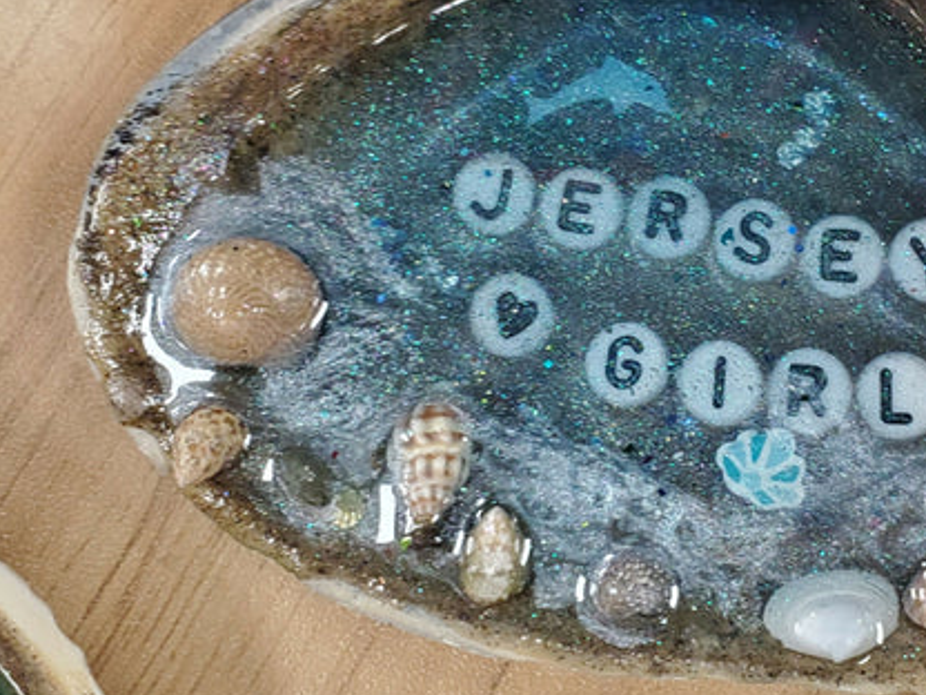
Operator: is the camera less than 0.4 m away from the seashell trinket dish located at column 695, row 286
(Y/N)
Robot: Y
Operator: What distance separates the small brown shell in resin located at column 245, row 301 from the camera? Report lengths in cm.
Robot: 22.1
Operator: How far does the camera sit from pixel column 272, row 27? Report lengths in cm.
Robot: 21.8
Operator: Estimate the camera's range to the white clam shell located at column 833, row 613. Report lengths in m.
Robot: 0.221
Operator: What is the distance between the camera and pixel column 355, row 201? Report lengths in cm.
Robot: 22.7
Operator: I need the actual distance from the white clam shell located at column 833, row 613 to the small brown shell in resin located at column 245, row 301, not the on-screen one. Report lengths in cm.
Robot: 5.6
